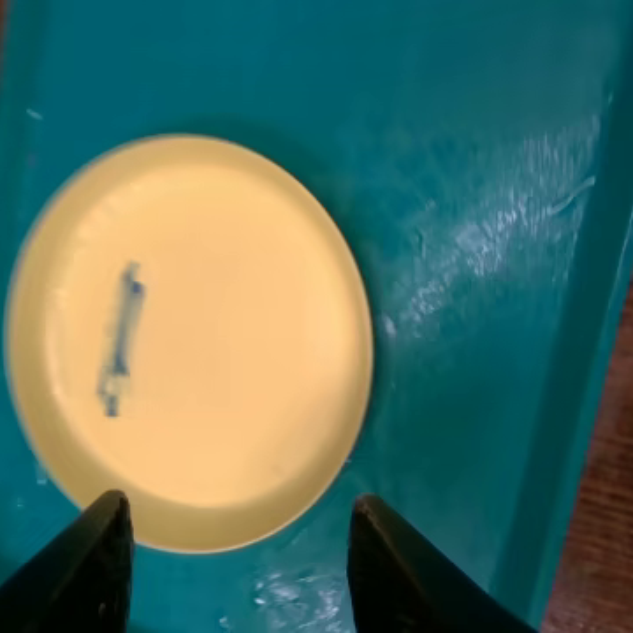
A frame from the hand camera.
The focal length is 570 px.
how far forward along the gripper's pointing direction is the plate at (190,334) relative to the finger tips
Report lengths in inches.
About 6.7 inches, forward only.
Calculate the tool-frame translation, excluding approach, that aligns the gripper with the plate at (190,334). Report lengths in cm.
It's 2.3 centimetres left and 5.0 centimetres down in the gripper's frame.
